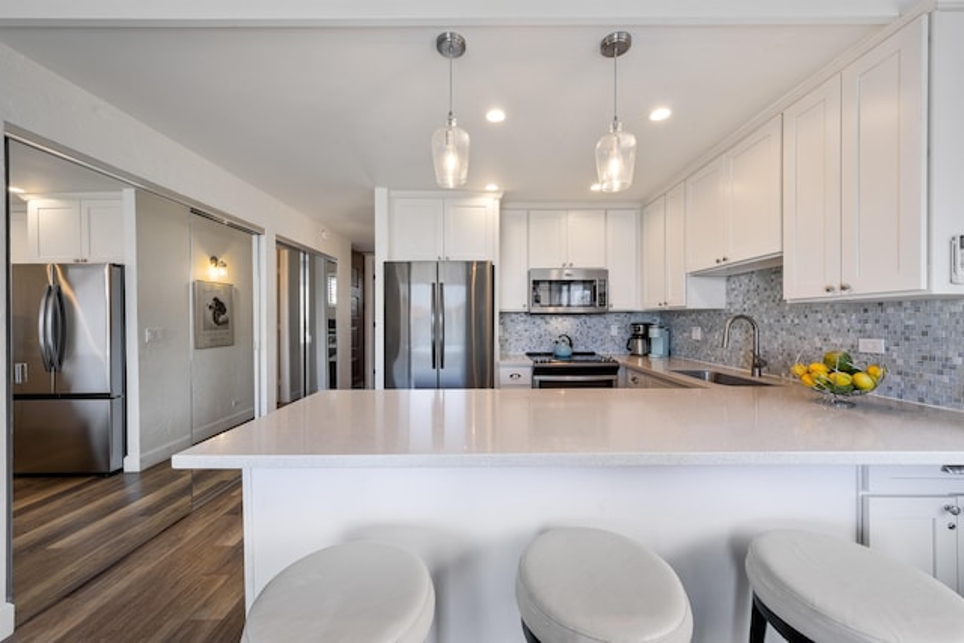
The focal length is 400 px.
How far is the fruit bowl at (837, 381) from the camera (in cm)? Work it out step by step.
Opposite edges: (796, 361), (874, 391)
Actual span ≈ 31.2 cm
Span in pixels = √((874 - 796)² + (391 - 361)²) = 84 px
Distance from the camera = focal length · actual span / span in pixels = 400 · 31.2 / 84 = 148.6 cm
